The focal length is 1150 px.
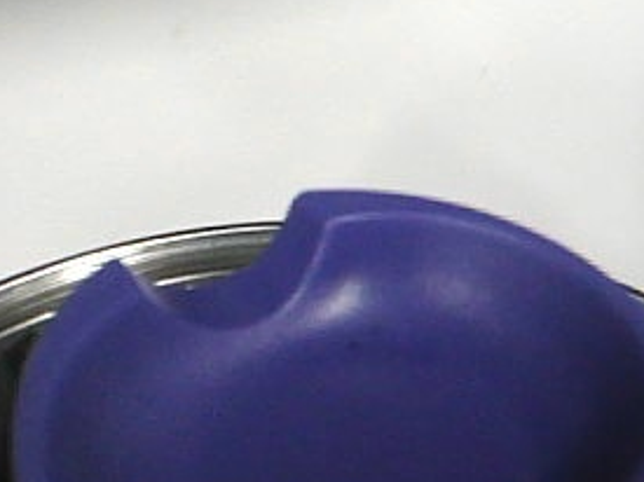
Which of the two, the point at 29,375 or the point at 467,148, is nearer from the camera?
the point at 29,375

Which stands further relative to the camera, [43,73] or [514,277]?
[43,73]

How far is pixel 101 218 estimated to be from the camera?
0.38 m

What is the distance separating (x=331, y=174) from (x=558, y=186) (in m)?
0.09

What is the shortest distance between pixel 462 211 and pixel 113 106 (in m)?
0.25

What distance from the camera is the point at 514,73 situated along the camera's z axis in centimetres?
40.5

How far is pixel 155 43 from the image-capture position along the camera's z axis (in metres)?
0.36

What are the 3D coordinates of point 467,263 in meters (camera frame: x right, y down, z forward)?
(0.016, 0.002, 0.125)

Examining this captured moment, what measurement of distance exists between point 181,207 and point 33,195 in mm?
48

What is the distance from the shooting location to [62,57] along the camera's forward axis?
35.3cm

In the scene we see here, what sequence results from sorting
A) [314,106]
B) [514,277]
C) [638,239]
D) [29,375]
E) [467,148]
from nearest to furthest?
[29,375]
[514,277]
[314,106]
[467,148]
[638,239]

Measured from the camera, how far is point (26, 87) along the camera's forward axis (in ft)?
1.16

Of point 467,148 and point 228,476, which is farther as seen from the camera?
point 467,148

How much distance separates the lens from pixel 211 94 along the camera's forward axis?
374 millimetres

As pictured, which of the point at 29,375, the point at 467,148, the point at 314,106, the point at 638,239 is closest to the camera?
the point at 29,375

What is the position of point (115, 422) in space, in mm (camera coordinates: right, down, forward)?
(-19, 16, 109)

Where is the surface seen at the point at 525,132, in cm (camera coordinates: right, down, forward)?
(7.5, -3.9, 41.8)

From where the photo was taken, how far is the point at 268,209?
401 millimetres

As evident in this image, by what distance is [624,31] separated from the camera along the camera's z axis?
410mm

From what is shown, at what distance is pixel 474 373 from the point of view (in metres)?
0.12

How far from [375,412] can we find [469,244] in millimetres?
21

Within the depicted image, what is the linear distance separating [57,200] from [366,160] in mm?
105
